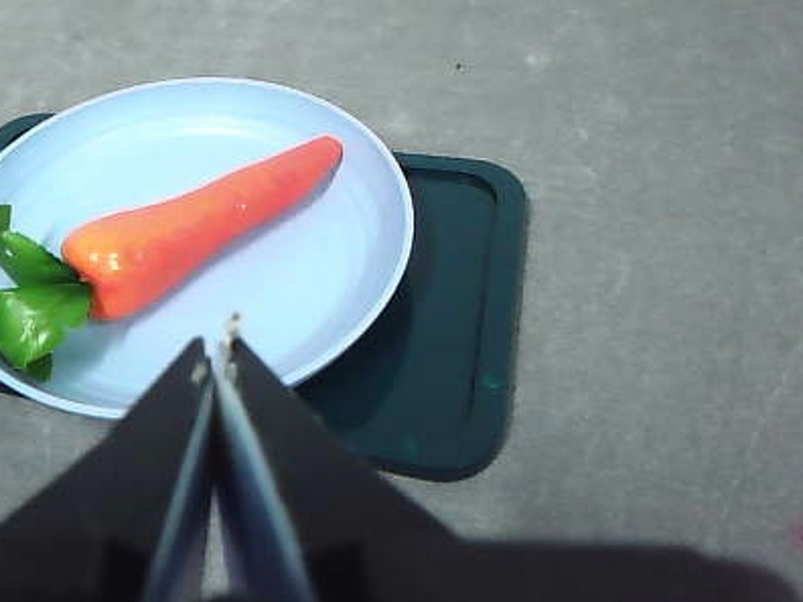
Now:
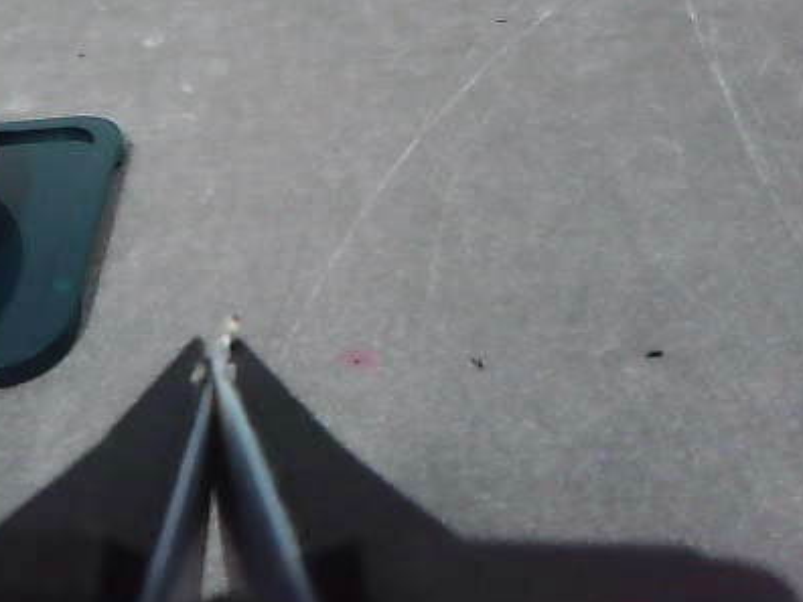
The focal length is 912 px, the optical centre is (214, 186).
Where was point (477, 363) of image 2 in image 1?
out of view
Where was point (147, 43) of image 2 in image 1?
[530, 61]
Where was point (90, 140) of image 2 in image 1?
[493, 196]
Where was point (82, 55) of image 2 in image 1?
[460, 67]
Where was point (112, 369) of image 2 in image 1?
[543, 485]
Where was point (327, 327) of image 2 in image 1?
[770, 487]
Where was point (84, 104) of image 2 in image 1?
[470, 135]
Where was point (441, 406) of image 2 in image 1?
out of view
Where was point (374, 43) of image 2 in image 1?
[798, 107]
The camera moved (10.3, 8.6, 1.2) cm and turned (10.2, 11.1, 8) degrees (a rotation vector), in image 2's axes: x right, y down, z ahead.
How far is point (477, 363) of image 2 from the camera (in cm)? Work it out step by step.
Same point in image 1: out of view, so can't triangulate
Depth by eye ≈ 28.3 cm
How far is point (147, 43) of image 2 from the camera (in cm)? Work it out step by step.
Same point in image 1: (530, 61)
Lens distortion: small
With the camera's turn undone = (530, 61) rotated by (-10.2, -11.1, -8) degrees = (332, 198)
Shift in x = 332 - 147 = 185 px
Pixels from centre = 332 - 214 = 118 px
Depth = (focal length · move right - pixels from centre · move ahead) / shift = (912 · 10.3 - 118 · 1.2) / 185 = (9393.6 - 141.6) / 185 = 9252 / 185 = 50.0 cm
